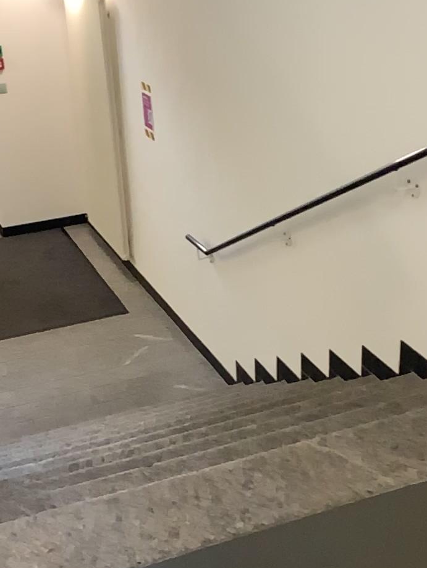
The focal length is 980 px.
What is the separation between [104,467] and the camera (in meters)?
3.02

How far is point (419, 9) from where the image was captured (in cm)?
335

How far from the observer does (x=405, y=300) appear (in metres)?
3.83

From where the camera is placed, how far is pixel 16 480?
2950 millimetres

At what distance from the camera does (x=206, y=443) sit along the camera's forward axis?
122 inches

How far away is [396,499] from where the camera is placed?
2.38 metres

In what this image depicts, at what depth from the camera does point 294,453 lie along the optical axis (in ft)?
8.68

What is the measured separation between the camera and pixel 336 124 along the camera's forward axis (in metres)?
4.07

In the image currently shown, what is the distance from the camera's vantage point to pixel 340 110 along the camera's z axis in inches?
158
